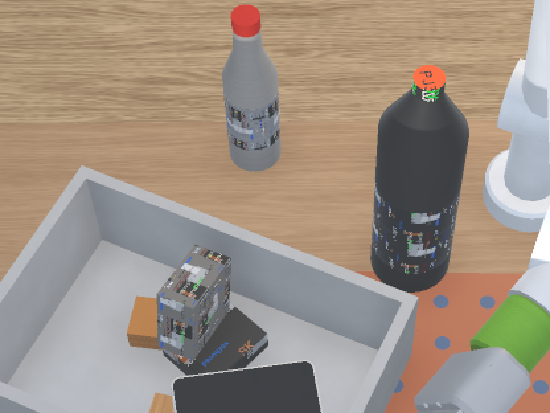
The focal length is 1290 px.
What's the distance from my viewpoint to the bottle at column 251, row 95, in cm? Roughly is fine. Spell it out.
one hundred thirty-nine centimetres

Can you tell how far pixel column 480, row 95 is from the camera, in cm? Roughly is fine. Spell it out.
two hundred seventy-one centimetres

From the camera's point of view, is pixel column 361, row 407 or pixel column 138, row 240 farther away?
pixel column 138, row 240

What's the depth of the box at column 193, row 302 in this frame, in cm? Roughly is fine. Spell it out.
one hundred twenty-six centimetres

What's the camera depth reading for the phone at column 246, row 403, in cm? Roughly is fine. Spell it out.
one hundred twenty-six centimetres

